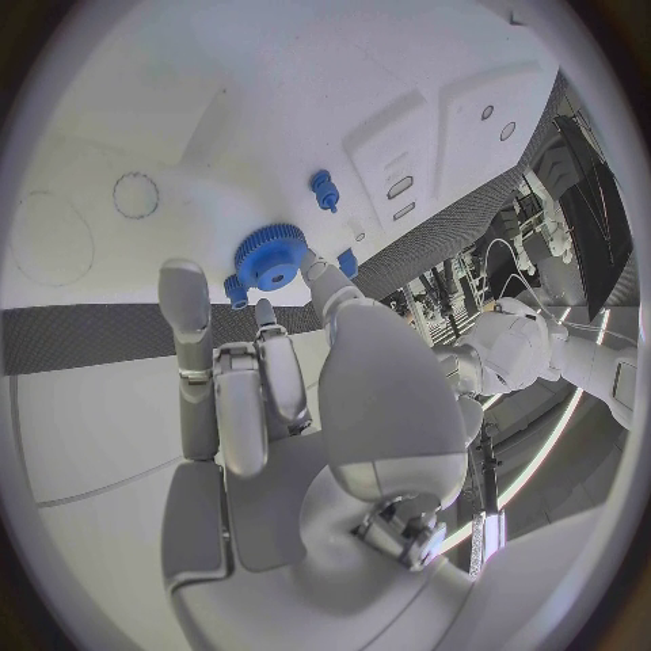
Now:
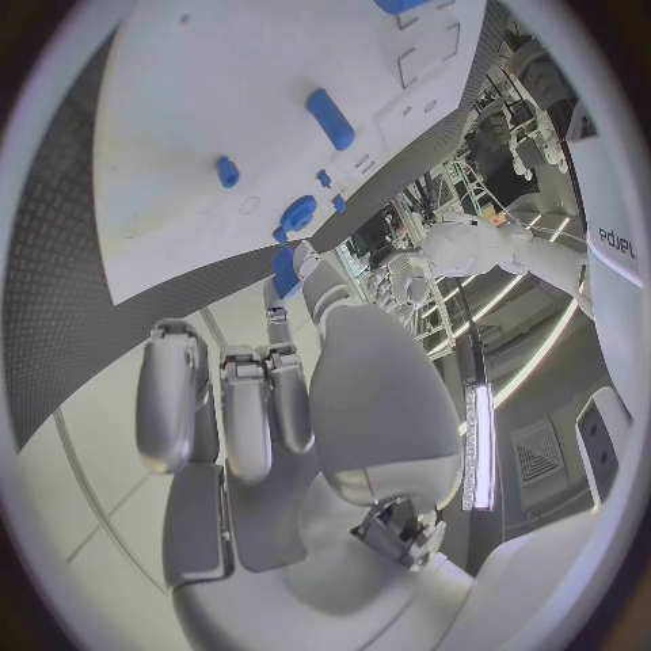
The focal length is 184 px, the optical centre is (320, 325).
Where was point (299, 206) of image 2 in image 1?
[267, 240]
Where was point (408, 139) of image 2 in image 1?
[462, 187]
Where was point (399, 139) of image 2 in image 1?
[454, 178]
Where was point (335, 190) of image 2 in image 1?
[345, 234]
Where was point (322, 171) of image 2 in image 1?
[322, 172]
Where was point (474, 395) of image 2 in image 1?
[481, 525]
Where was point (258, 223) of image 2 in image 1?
[181, 252]
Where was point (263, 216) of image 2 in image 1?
[190, 239]
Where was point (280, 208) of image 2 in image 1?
[227, 232]
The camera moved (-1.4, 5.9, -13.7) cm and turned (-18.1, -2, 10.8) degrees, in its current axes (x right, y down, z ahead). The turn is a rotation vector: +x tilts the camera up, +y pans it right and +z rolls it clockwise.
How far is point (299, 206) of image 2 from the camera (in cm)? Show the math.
Same point in image 1: (267, 240)
Lens distortion: too large to triangulate
Estimated depth ≈ 23.8 cm
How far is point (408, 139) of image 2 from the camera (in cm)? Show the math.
Same point in image 1: (462, 187)
Lens distortion: too large to triangulate
Estimated depth ≈ 23.2 cm
